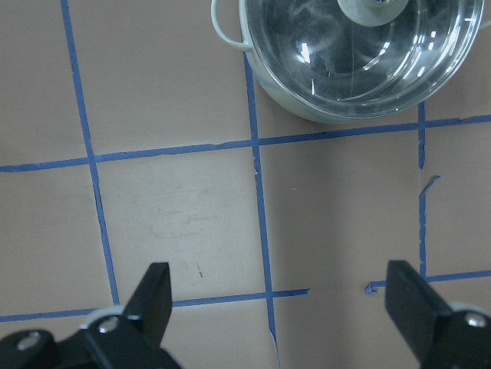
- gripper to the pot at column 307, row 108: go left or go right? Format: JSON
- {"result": "right"}
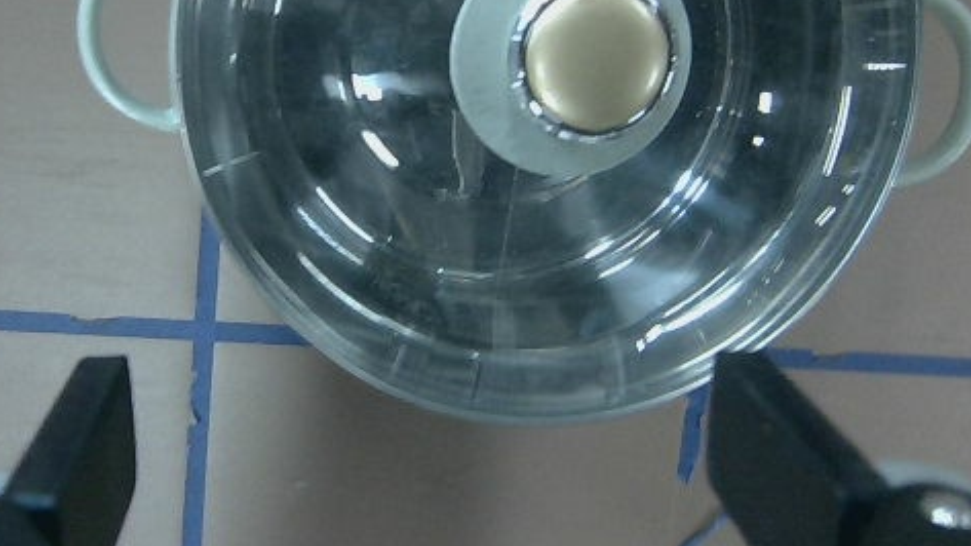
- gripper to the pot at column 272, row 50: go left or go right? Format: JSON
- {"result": "left"}
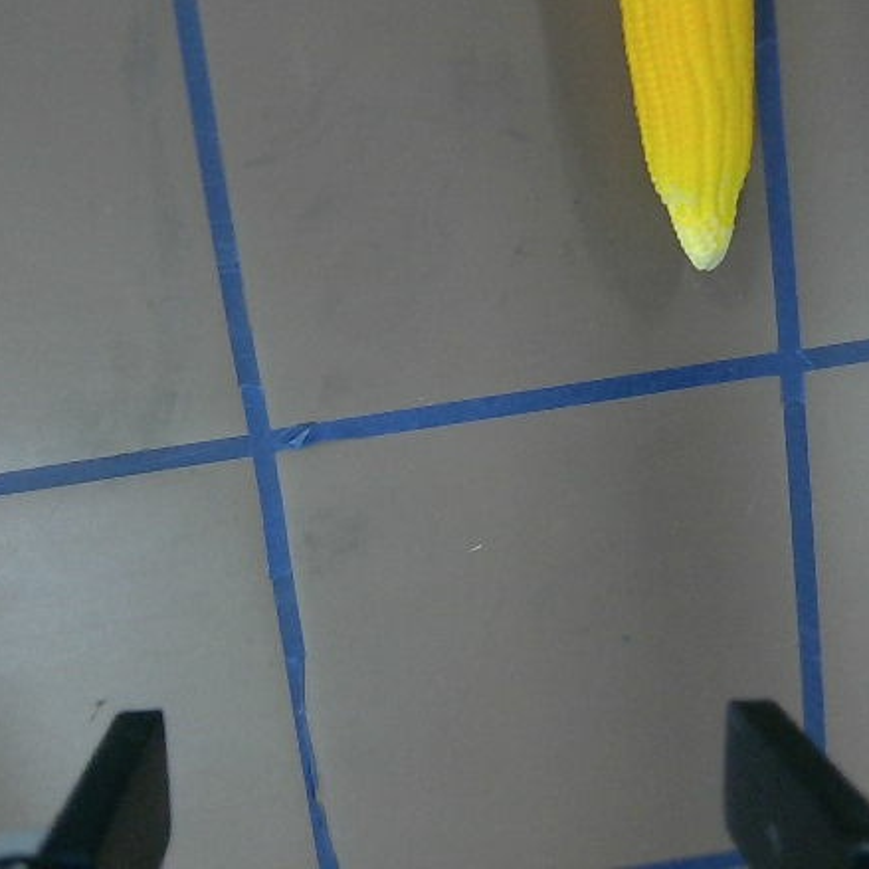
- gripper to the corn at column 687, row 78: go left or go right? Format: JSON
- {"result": "right"}
